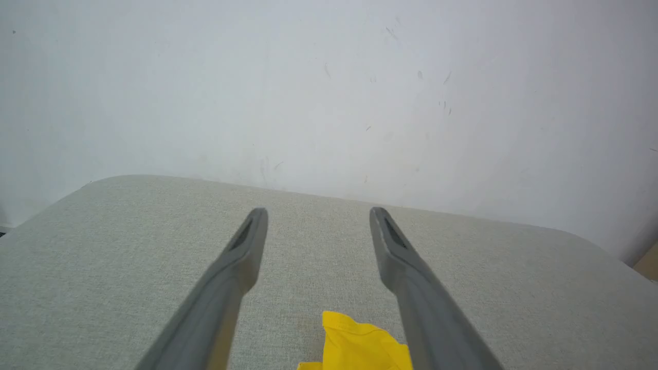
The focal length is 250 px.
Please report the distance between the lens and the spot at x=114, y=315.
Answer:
220 millimeters
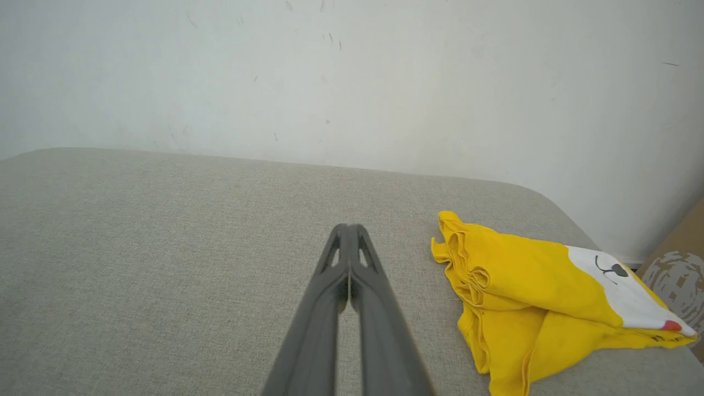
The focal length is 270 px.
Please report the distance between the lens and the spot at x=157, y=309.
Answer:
236 millimeters
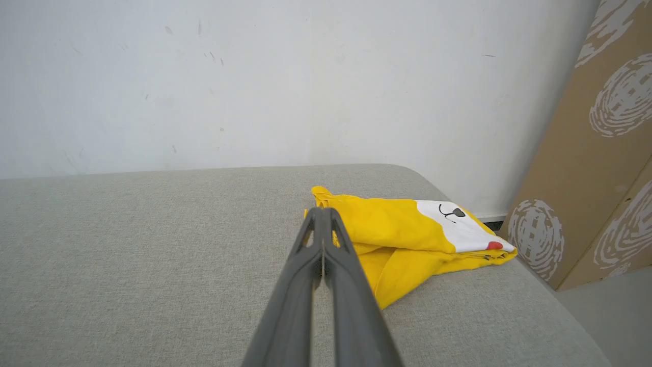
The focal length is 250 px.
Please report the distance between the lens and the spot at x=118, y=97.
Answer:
555 millimeters
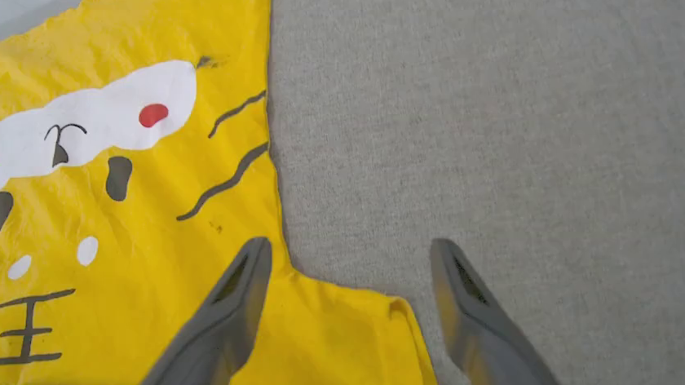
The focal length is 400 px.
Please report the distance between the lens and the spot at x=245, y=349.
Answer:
86 millimeters
